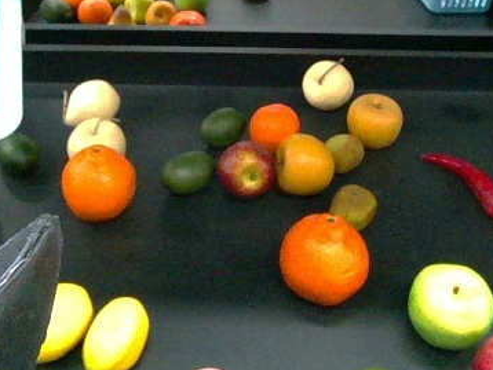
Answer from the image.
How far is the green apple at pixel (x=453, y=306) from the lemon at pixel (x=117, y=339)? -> 329 mm
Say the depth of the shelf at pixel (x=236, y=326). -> 585 mm
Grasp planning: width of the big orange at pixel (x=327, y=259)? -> 97 mm
